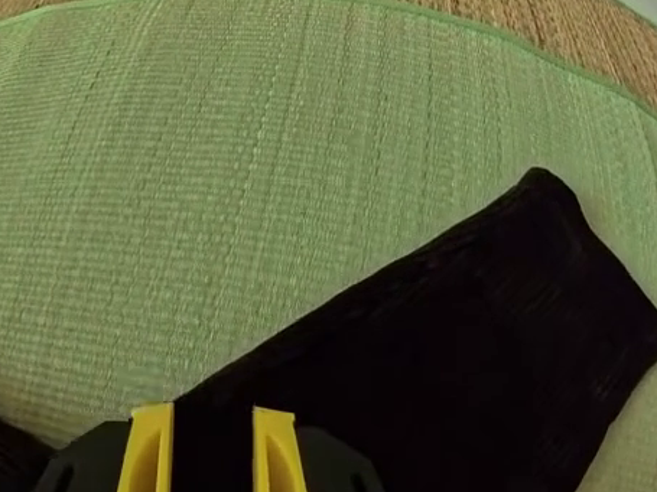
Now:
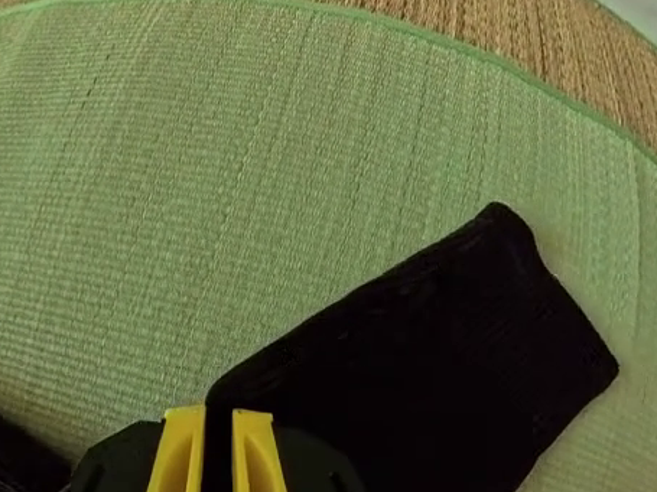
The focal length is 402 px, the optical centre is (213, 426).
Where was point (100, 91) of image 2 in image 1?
[102, 84]
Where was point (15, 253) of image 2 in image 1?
[19, 248]
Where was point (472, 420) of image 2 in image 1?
[529, 387]
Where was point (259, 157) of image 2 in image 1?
[273, 132]
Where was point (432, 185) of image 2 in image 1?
[453, 149]
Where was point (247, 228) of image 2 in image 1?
[268, 201]
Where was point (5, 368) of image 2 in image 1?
[11, 370]
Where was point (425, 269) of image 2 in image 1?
[459, 230]
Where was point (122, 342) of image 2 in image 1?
[139, 330]
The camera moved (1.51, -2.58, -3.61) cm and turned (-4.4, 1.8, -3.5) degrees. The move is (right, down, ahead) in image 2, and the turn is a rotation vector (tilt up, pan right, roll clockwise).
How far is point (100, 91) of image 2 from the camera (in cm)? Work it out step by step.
Same point in image 1: (102, 84)
Lens distortion: too large to triangulate
Depth ~ 28.1 cm
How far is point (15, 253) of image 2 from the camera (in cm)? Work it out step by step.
Same point in image 1: (19, 248)
Lens distortion: too large to triangulate
Depth ~ 30.5 cm
